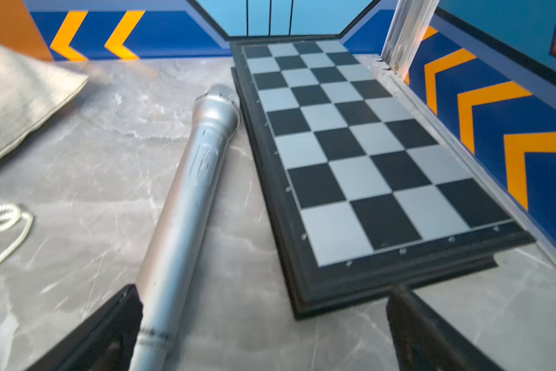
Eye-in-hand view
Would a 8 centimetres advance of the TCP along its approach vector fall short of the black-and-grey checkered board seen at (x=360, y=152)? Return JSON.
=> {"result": true}
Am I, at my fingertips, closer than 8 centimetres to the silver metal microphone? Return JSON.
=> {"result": false}
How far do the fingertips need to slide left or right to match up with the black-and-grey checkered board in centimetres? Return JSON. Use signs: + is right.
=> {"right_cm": 7.9}
